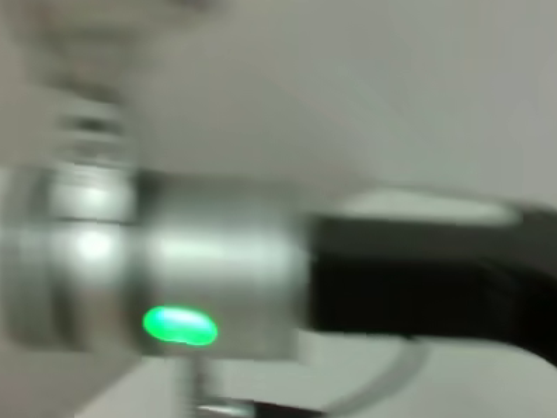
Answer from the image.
Operator: Distance from camera to the spot at pixel [425, 365]: does it exceed 800 millimeters? Reply YES or NO.
Robot: NO
Operator: What is the distance between the camera and the spot at pixel [497, 107]?
Robot: 624 millimeters
Operator: Could you estimate how far the spot at pixel [305, 11] is from the camera?
Robot: 719 millimeters
Operator: How far from the camera would you say the spot at pixel [358, 107] is?
Robot: 755 millimeters
